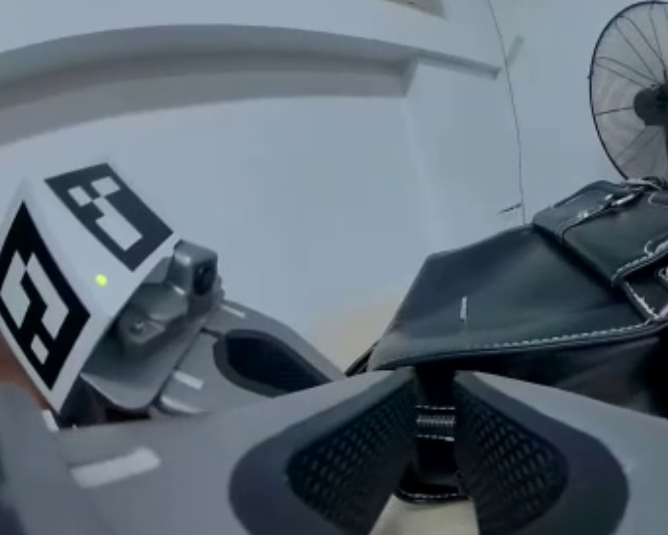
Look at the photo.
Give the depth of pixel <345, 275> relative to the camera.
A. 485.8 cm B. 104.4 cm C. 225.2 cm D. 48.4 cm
B. 104.4 cm
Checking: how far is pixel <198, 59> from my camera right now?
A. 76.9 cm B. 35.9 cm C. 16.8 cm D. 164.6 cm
A. 76.9 cm
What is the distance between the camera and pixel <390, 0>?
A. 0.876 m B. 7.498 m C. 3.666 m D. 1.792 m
A. 0.876 m
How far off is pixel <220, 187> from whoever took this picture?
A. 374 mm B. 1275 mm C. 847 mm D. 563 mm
C. 847 mm
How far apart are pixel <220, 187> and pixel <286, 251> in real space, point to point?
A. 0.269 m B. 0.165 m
A. 0.269 m
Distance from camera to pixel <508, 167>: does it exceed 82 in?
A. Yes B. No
B. No
